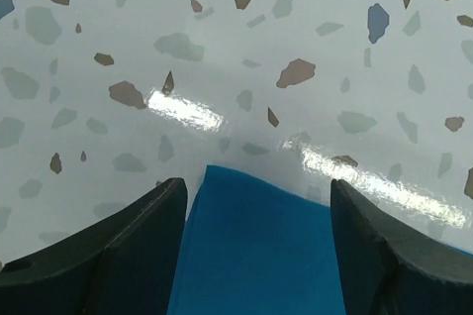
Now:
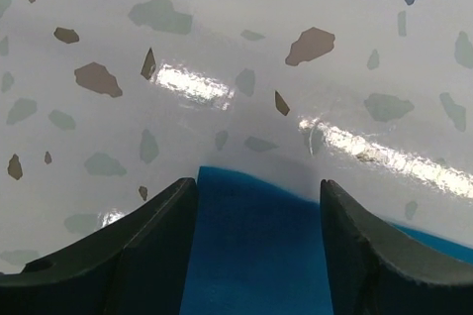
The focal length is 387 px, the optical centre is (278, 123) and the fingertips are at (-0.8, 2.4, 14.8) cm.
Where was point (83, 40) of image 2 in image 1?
[117, 63]
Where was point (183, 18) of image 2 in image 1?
[197, 48]
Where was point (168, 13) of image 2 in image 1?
[185, 44]
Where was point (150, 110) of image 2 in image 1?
[168, 120]
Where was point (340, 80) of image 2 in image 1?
[319, 100]
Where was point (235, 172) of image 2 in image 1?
[235, 171]
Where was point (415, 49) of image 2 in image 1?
[377, 77]
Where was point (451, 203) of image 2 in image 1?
[406, 200]
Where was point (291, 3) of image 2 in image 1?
[281, 40]
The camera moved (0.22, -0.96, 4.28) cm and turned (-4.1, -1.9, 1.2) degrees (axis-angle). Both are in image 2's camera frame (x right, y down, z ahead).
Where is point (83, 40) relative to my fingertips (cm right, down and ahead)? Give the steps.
Same point in image 1: (117, 63)
Lens distortion: small
Without the rotation = (117, 63) rotated by (4.1, 1.9, -1.2) degrees = (128, 39)
Parallax in x = 128 − 83 = 45 px
Pixels from centre = 128 − 278 = -150 px
Depth = (focal length × move right − pixels from centre × move ahead) ÷ parallax = (387 × 0.22 − (-150) × 4.28) ÷ 45 = (85.14 − (-642)) ÷ 45 = 727.14 ÷ 45 = 16.2 cm
Right of the camera = (x − centre x) × depth ÷ focal length = (83 − 278) × 16.2 ÷ 387 = -8.2 cm
Down from the camera = (y − centre y) × depth ÷ focal length = (40 − 123) × 16.2 ÷ 387 = -3.5 cm
From the fingertips = (right, down, depth) − fingertips = (-8.2, -3.5, 16.2) − (-0.8, 2.4, 14.8) = (-7.4, -5.9, 1.4) cm
Would closing now pinch that exact spot? no
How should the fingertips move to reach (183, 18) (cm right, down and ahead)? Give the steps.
Same point in image 1: (197, 48)
Lens distortion: small
Without the rotation = (197, 48) rotated by (4.1, 1.9, -1.2) degrees = (207, 21)
Parallax in x = 207 − 183 = 24 px
Pixels from centre = 207 − 278 = -71 px
Depth = (focal length × move right − pixels from centre × move ahead) ÷ parallax = (387 × 0.22 − (-71) × 4.28) ÷ 24 = (85.14 − (-303.88)) ÷ 24 = 389.02 ÷ 24 = 16.2 cm
Right of the camera = (x − centre x) × depth ÷ focal length = (183 − 278) × 16.2 ÷ 387 = -4.0 cm
Down from the camera = (y − centre y) × depth ÷ focal length = (18 − 123) × 16.2 ÷ 387 = -4.4 cm
From the fingertips = (right, down, depth) − fingertips = (-4.0, -4.4, 16.2) − (-0.8, 2.4, 14.8) = (-3.2, -6.8, 1.4) cm
Would closing now pinch that exact spot? no
